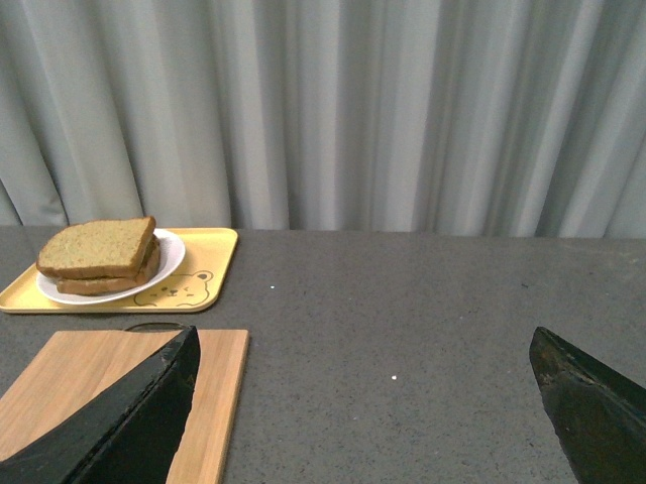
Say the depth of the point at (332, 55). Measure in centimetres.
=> It's roughly 60.5cm from the lens.
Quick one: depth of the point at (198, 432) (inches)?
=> About 14.3in.
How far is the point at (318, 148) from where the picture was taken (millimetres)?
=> Looks like 689mm.
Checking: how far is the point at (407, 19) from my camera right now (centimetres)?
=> Its depth is about 58.3cm.
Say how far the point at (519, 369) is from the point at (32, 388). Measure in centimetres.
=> Approximately 52.0cm.
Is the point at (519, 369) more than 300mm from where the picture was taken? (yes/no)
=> yes
